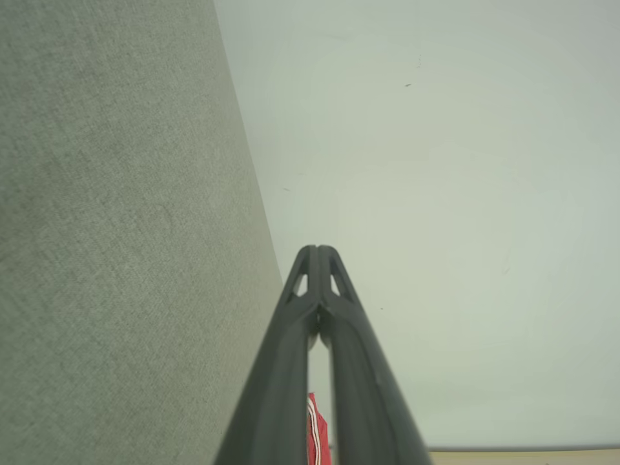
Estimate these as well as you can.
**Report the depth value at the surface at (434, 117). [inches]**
19.4 inches

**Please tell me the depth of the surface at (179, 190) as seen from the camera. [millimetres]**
237 millimetres

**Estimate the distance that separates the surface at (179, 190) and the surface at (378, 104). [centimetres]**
37.5 centimetres

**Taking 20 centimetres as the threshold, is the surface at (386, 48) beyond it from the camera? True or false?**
true

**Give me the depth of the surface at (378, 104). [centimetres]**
49.9 centimetres

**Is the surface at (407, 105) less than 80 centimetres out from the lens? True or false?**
true

